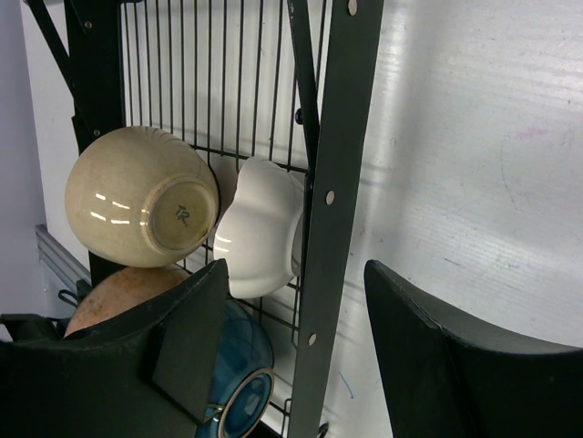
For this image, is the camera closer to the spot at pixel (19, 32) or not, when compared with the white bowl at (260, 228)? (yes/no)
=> no
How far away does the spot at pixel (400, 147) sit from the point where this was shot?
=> roughly 22.7 centimeters
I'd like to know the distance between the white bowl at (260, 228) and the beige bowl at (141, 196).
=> roughly 9.1 centimeters
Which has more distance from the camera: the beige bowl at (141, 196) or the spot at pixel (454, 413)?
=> the beige bowl at (141, 196)
